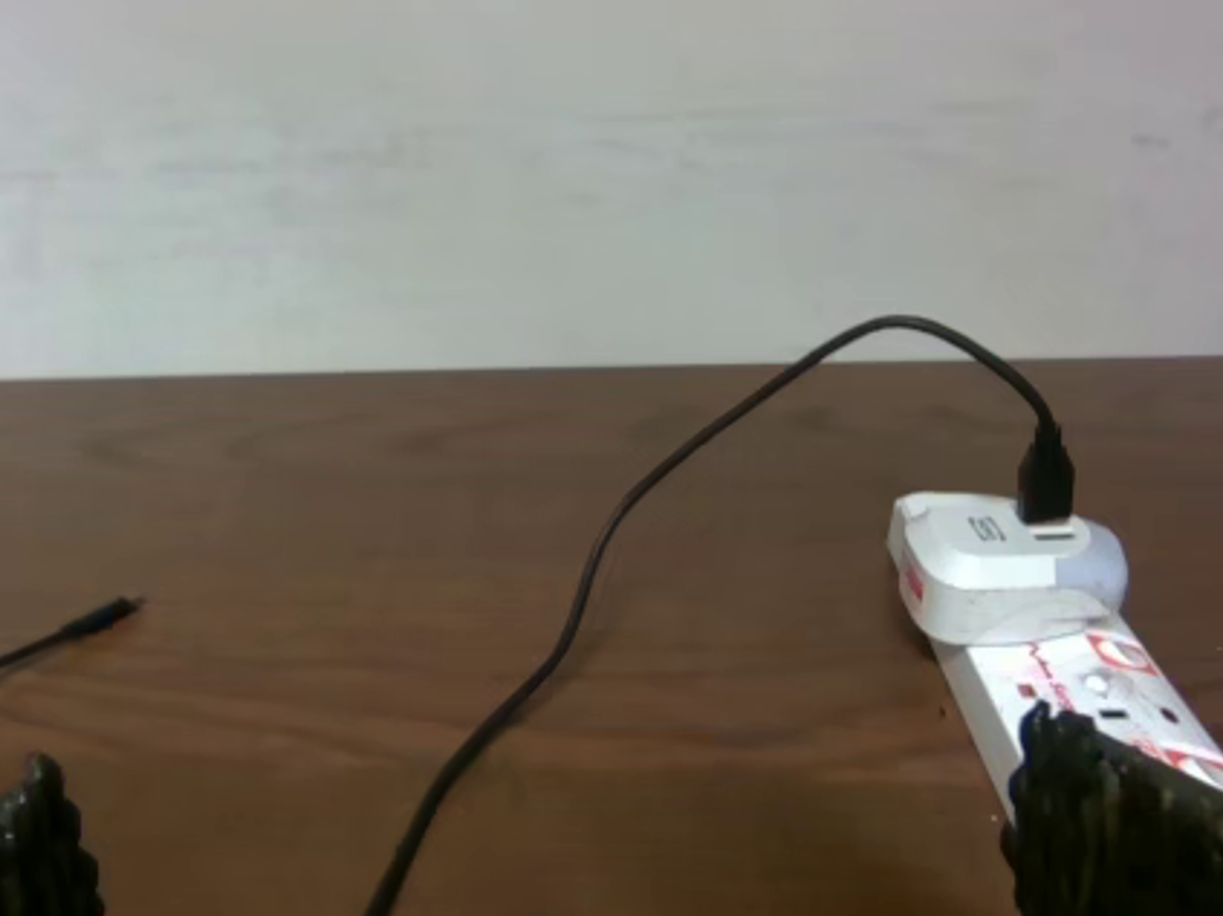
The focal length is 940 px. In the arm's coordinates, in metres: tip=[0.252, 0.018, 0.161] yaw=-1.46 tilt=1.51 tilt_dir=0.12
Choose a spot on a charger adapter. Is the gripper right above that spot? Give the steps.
Charger adapter: pixel (993, 550)
Spot straight below the gripper: below the image
Error right in the image ≈ 0.154 m
Error up in the image ≈ 0.206 m
Image right, in the arm's axes = (cos(yaw), sin(yaw)) = (cos(-1.46), sin(-1.46)) = (0.111, -0.994)
Image up, in the arm's axes = (-sin(yaw), cos(yaw)) = (0.994, 0.111)
Move = error right × image right + error up × image up = 0.154 × (0.111, -0.994) + 0.206 × (0.994, 0.111) = (0.222, -0.130) m
Goal = tip + move = (0.252, 0.018) + (0.222, -0.130) = (0.474, -0.112) m
Distance to move = √(0.222² + (-0.130)²) = 0.257 m
Lined up (within 0.02 m)? 0.257 ≥ 0.02, so no
